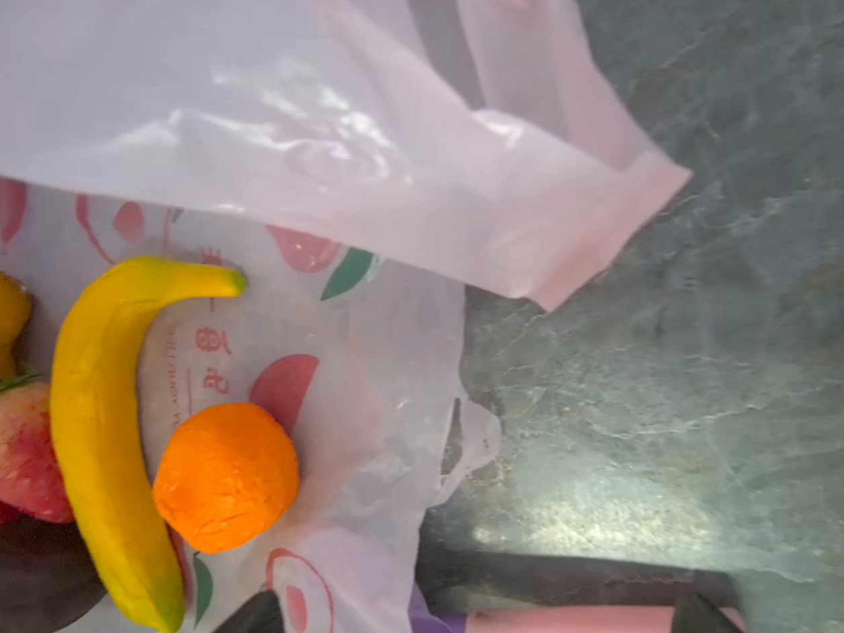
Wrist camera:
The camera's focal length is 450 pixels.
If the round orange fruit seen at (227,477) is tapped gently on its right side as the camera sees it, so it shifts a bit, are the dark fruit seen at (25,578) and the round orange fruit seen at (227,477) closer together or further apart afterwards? closer together
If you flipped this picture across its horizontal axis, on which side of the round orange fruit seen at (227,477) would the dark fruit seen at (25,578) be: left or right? left
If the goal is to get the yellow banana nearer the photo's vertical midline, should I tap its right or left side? left
